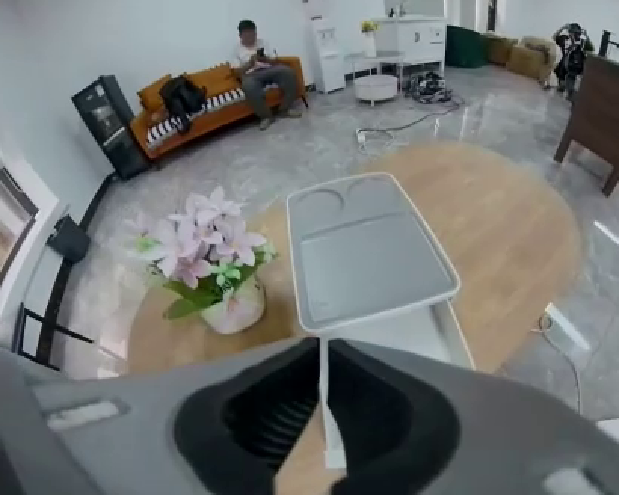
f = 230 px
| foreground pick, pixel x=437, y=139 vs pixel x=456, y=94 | Pixel x=437, y=139 |
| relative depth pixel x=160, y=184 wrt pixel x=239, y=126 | -1.5 feet |
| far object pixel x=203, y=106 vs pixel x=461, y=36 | Pixel x=461, y=36 |
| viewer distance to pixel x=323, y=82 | 7.8 feet |
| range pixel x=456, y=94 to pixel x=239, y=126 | 8.2 feet |
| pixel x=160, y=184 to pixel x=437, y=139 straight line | 7.8 feet |
